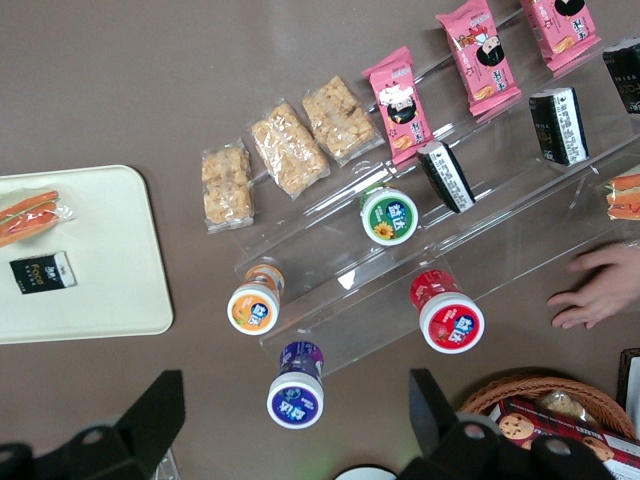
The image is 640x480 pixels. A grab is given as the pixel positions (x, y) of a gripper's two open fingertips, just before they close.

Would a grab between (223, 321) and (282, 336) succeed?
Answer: No

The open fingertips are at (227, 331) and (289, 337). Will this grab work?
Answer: No

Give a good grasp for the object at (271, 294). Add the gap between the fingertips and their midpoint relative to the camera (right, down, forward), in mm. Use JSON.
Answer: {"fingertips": [[227, 294], [288, 308]], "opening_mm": 72, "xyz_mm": [-76, 70, 443]}

